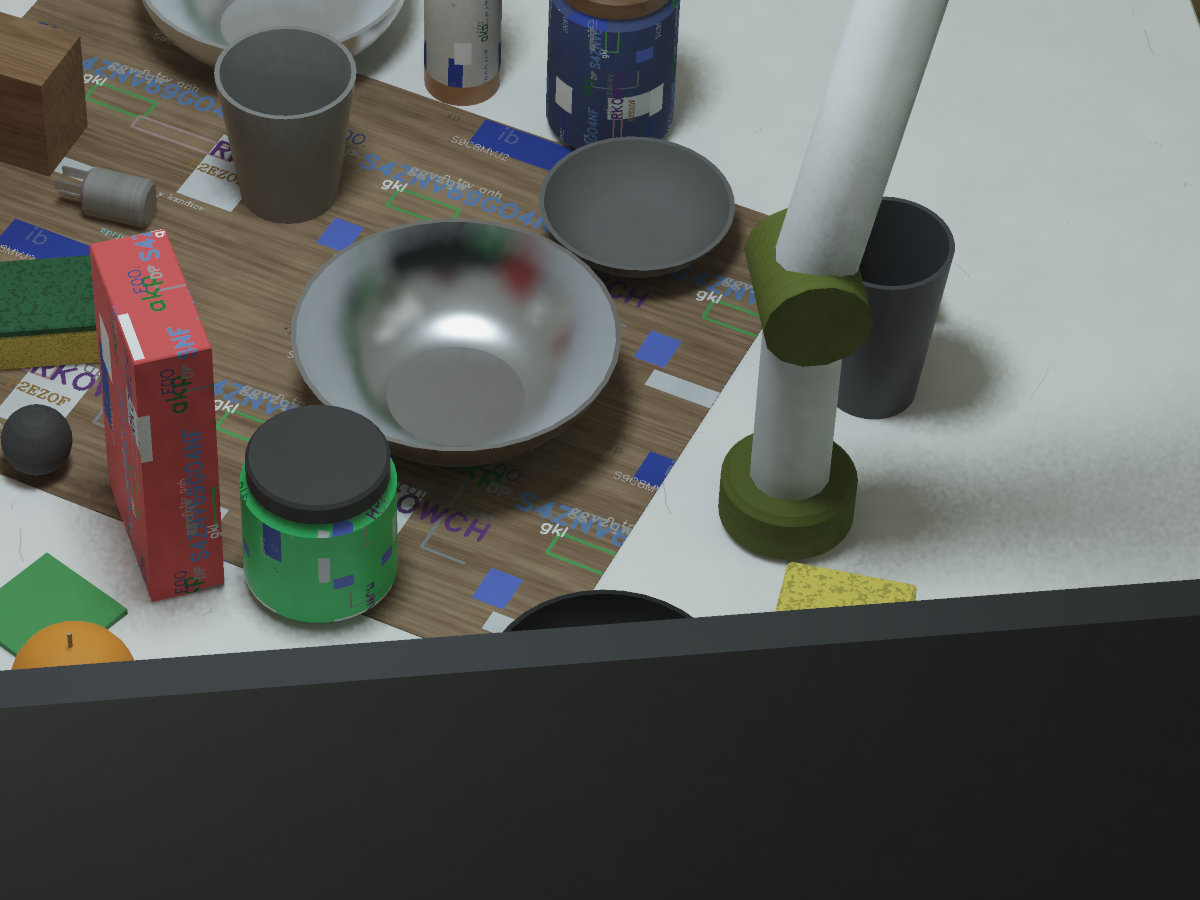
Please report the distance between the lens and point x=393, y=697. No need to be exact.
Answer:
5 ft
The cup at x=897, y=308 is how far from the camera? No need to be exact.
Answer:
7 ft
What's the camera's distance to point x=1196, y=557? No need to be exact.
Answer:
7 ft
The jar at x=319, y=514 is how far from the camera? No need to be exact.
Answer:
7 ft
